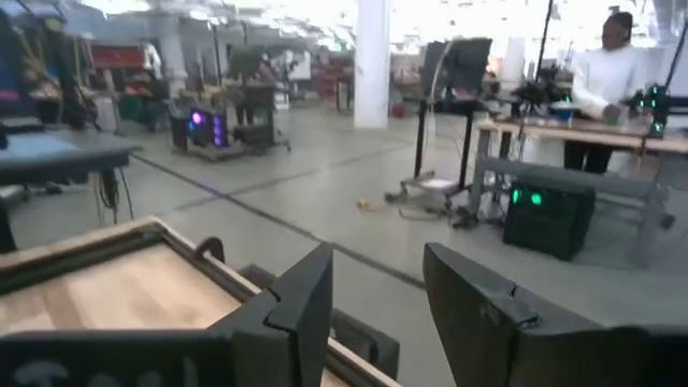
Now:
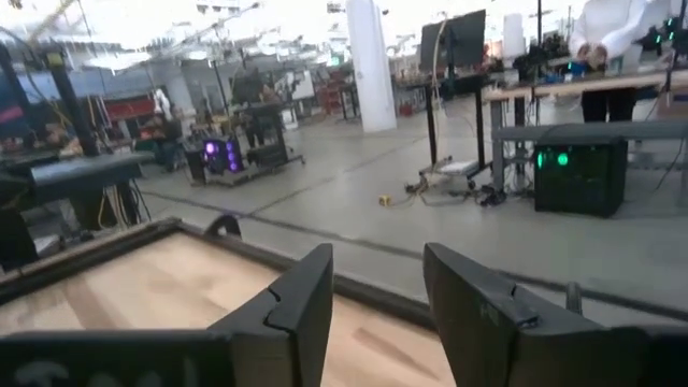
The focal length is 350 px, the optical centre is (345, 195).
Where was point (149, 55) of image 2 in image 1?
[147, 6]
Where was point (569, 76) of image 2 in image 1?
[556, 120]
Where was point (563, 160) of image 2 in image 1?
[537, 200]
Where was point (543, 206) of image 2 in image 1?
[510, 239]
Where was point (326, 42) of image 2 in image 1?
[331, 27]
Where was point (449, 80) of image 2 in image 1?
[446, 100]
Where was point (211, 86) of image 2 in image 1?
[206, 49]
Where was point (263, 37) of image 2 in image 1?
[269, 10]
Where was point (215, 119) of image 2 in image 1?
[206, 88]
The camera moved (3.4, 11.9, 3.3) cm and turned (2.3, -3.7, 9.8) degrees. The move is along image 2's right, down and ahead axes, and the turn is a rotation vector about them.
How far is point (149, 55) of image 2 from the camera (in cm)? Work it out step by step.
In image 1: (147, 6)
Lens distortion: small
With the camera's turn undone = (147, 6) rotated by (-2.3, 3.7, -9.8) degrees = (153, 62)
Parallax in y = 62 - 55 = 7 px, too small to triangulate
Estimated depth ~ 520.3 cm
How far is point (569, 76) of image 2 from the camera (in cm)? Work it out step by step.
In image 1: (556, 120)
Lens distortion: small
With the camera's turn undone = (556, 120) rotated by (-2.3, 3.7, -9.8) degrees = (570, 94)
Parallax in y = 94 - 76 = 18 px
Pixels from centre = 94 - 195 = -101 px
Depth = (focal length * move down - pixels from centre * move ahead) / parallax = (350 * 11.9 - (-101) * 3.3) / 18 = (4165 - (-333.3)) / 18 = 4498.3 / 18 = 249.9 cm
